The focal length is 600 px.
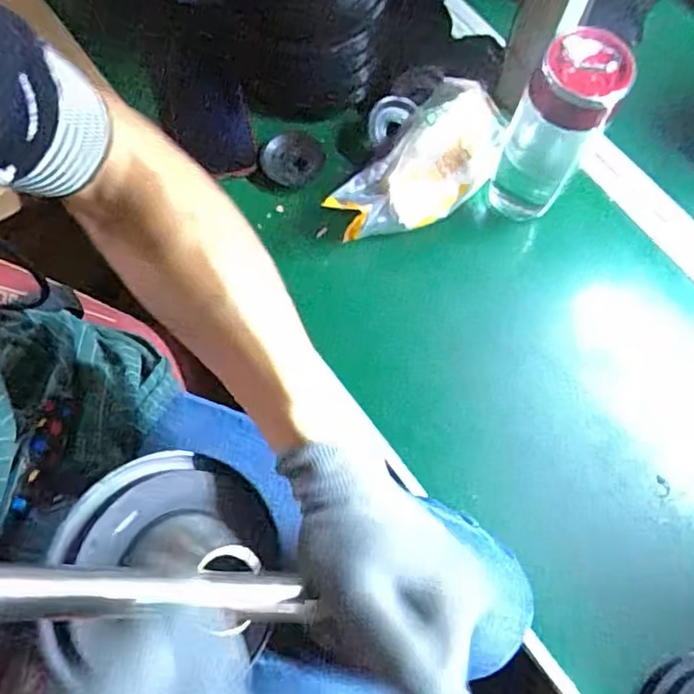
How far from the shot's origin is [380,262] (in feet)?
1.85

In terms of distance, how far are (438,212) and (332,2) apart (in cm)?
19.7

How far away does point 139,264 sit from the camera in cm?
32.6

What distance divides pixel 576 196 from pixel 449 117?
0.479 ft

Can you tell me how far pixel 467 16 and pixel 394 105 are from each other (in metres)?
0.16

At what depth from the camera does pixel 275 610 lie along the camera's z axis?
266 millimetres

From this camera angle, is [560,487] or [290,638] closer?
[290,638]

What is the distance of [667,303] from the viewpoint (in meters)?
0.62

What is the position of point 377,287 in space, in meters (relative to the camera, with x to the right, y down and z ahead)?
(0.029, -0.055, 0.561)

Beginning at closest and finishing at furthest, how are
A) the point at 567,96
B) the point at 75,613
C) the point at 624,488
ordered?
the point at 75,613, the point at 567,96, the point at 624,488

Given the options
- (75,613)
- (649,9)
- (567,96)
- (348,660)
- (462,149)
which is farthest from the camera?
(649,9)

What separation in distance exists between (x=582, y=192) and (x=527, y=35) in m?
0.16

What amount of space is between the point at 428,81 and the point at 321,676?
51.9cm

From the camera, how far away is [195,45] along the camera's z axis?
1.981 ft

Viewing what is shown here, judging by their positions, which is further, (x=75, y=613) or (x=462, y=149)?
(x=462, y=149)

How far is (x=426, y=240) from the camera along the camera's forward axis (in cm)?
55.8

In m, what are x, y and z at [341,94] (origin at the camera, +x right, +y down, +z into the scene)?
(-0.006, -0.247, 0.589)

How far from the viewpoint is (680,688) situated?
44.5 cm

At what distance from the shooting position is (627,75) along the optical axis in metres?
0.43

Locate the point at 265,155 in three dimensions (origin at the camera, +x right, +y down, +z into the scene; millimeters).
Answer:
(-79, -186, 584)

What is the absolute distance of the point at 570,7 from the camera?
50.7 centimetres

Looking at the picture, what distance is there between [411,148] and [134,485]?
1.227 feet
